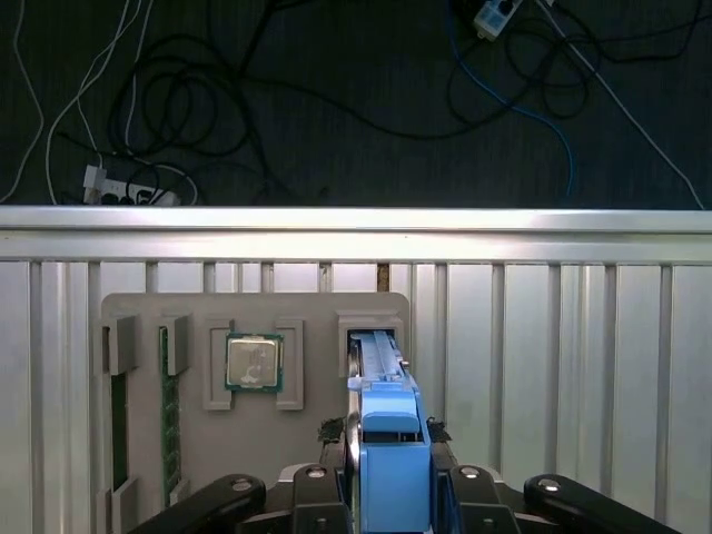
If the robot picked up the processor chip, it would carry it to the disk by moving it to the right in the frame.
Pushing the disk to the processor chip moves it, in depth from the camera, farther
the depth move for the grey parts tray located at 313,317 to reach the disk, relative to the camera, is closer
